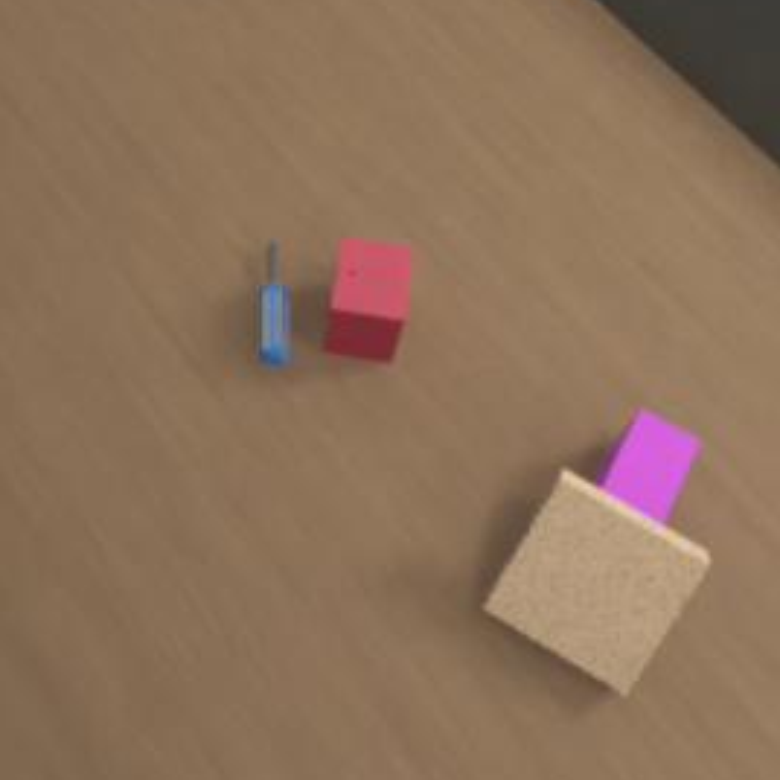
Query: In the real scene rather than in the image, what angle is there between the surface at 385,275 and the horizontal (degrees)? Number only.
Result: 0
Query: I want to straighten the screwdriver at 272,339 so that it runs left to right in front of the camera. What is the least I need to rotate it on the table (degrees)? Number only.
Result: 87
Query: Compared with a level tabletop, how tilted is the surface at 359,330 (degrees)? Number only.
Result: 90
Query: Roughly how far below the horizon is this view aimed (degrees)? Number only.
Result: 62
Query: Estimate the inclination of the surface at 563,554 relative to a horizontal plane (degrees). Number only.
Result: 42
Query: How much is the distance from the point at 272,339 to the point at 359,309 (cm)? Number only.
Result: 7.7
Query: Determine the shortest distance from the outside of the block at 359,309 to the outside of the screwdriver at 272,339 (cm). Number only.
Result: 2.7
